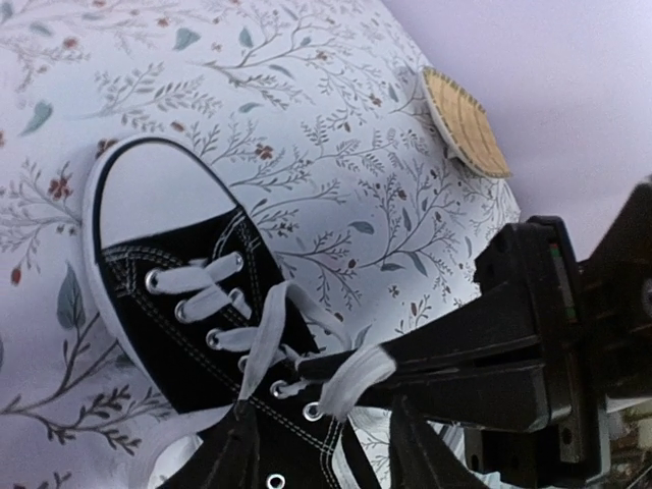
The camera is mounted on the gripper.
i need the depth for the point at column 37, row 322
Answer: 116 mm.
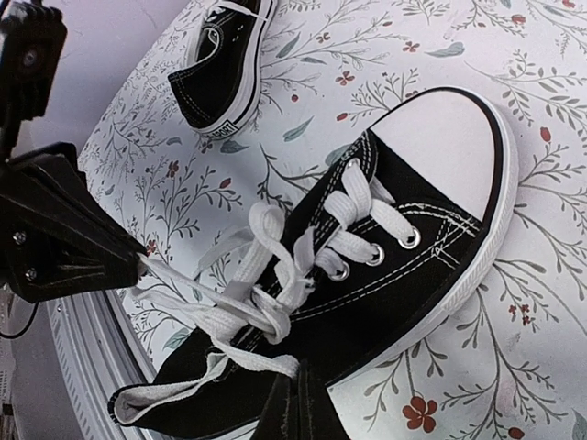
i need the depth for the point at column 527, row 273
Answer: 115 mm.
